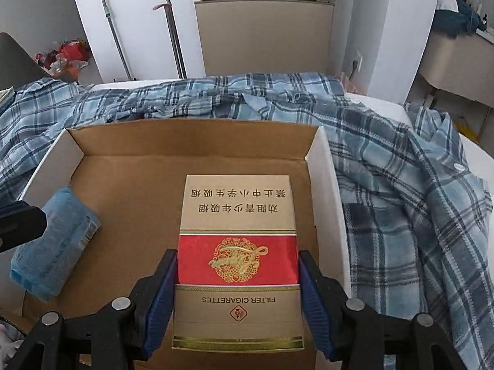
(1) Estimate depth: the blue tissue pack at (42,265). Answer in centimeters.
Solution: Its depth is about 12.8 cm.
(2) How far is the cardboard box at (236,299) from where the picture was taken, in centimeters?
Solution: 10.0 cm from the camera.
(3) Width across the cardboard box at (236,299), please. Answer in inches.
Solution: I'd put it at 2.1 in.
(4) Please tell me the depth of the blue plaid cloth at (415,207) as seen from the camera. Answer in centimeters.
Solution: I'd say 16.0 cm.
